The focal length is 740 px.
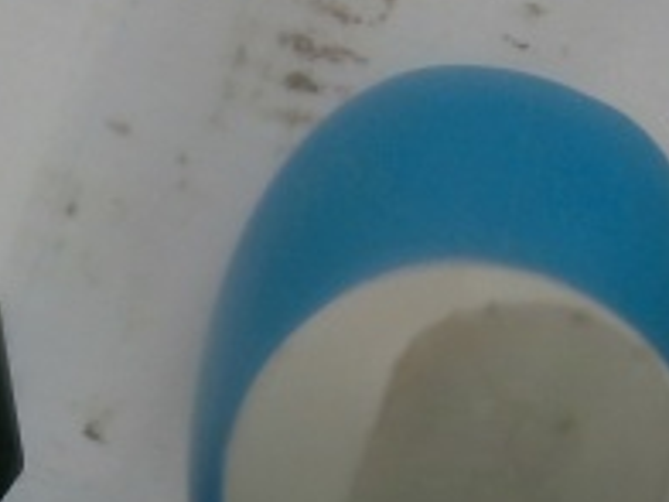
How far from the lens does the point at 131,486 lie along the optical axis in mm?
248

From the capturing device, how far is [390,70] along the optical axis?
9.13 inches

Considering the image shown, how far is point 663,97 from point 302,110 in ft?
0.353

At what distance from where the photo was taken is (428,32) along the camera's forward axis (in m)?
0.230

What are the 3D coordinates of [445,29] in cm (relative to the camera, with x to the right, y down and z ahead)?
(3.3, -6.6, 23.0)

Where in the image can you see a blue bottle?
(469, 391)

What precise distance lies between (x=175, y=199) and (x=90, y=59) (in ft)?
0.173

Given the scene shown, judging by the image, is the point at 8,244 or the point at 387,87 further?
the point at 8,244

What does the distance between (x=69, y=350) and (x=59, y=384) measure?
1.3 centimetres

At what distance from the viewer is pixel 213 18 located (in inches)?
9.30

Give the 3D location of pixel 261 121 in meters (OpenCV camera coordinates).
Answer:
(-0.023, -0.041, 0.237)

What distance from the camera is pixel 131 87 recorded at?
24.0 centimetres

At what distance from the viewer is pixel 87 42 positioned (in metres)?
0.240

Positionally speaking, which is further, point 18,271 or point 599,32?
point 18,271

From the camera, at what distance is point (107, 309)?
0.803 ft

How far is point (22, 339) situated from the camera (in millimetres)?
248

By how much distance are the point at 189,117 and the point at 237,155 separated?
0.064ft
